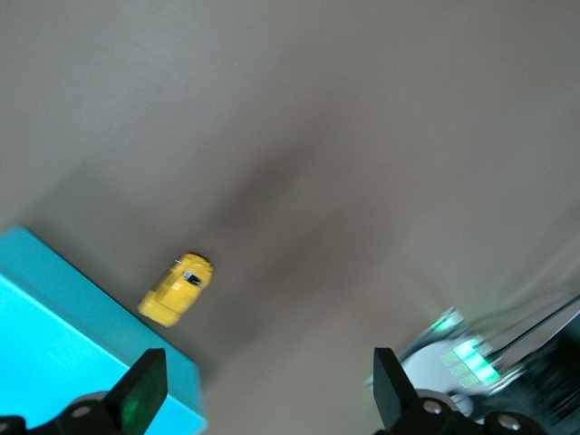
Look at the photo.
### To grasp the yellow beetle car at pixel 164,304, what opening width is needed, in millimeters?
43 mm

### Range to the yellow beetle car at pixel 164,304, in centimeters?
37.9 cm

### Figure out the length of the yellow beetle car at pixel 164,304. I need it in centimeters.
8.5 cm

